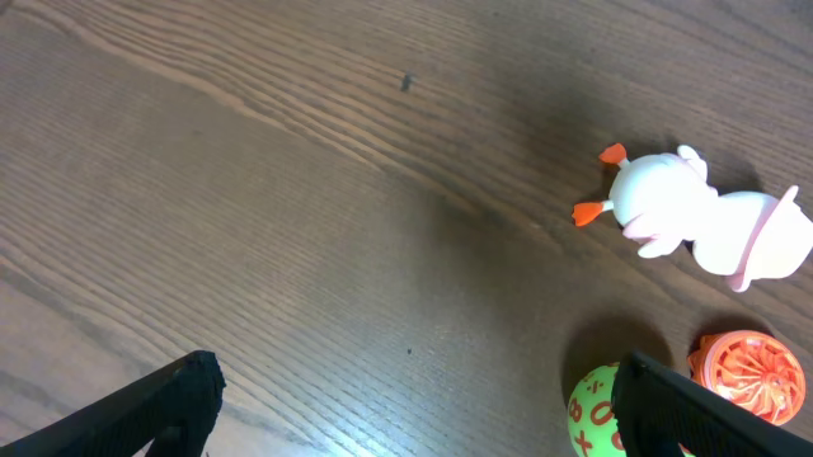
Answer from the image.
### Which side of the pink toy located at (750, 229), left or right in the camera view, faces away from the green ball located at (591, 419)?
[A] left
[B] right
[B]

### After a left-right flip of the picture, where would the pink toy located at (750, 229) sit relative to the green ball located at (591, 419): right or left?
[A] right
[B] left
[B]

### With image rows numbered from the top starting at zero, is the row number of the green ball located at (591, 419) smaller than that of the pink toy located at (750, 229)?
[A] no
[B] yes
[A]

